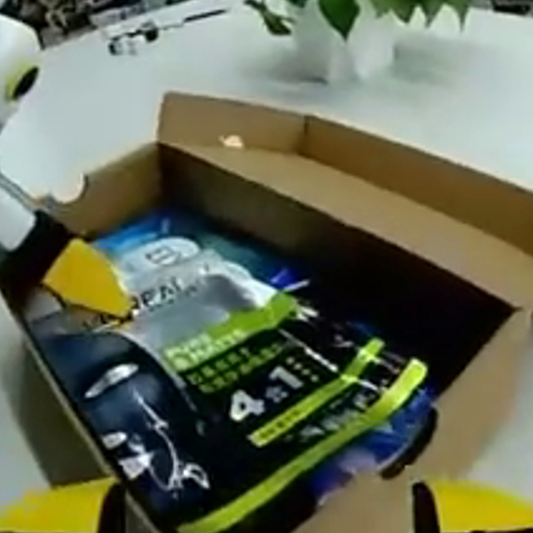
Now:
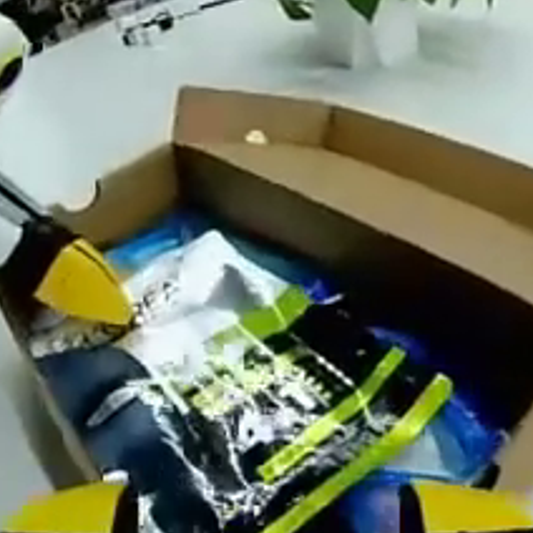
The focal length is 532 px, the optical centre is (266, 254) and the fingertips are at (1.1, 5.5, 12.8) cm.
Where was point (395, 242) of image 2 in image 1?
[357, 232]
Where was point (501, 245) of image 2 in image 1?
[454, 238]
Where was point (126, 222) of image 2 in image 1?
[111, 214]
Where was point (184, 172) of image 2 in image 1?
[167, 170]
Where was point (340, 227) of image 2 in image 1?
[307, 220]
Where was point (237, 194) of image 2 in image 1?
[215, 192]
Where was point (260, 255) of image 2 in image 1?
[232, 245]
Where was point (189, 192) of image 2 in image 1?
[171, 188]
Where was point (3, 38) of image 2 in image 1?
[26, 45]
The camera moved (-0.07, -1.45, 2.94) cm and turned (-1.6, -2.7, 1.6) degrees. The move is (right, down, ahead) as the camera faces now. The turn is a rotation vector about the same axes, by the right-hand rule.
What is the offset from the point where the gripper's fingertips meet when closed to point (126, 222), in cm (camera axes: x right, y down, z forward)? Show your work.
In image 1: (111, 214)
Lens distortion: small
Corrected for the turn = (111, 214) rotated by (1.6, 2.7, -1.6) degrees = (136, 204)
Disparity in y = 204 − 222 = -18 px
Pixels from centre = 204 − 254 = -50 px
Depth = (focal length × move down − pixels from centre × move ahead) ÷ disparity = (532 × (-1.45) − (-50) × 2.94) ÷ (-18) = (-771.4 − (-147)) ÷ (-18) = -624.4 ÷ (-18) = 34.7 cm
Right of the camera ≈ -9.3 cm
Down from the camera ≈ -2.2 cm
From the fingertips = (right, down, depth) − fingertips = (-9.3, -2.2, 34.7) − (1.1, 5.5, 12.8) = (-10.4, -7.7, 21.9) cm
Would closing now pinch that exact spot? no
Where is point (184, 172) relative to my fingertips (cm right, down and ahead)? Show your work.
In image 1: (167, 170)
Lens distortion: small
Corrected for the turn = (167, 170) rotated by (1.6, 2.7, -1.6) degrees = (190, 158)
Disparity in y = 158 − 172 = -14 px
Pixels from centre = 158 − 254 = -96 px
Depth = (focal length × move down − pixels from centre × move ahead) ÷ disparity = (532 × (-1.45) − (-96) × 2.94) ÷ (-14) = (-771.4 − (-282.24)) ÷ (-14) = -489.16 ÷ (-14) = 34.9 cm
Right of the camera = (x − centre x) × depth ÷ focal length = (184 − 266) × 34.9 ÷ 532 = -5.4 cm
Down from the camera = (y − centre y) × depth ÷ focal length = (172 − 254) × 34.9 ÷ 532 = -5.4 cm
From the fingertips = (right, down, depth) − fingertips = (-5.4, -5.4, 34.9) − (1.1, 5.5, 12.8) = (-6.5, -10.9, 22.1) cm
Would closing now pinch that exact spot? no
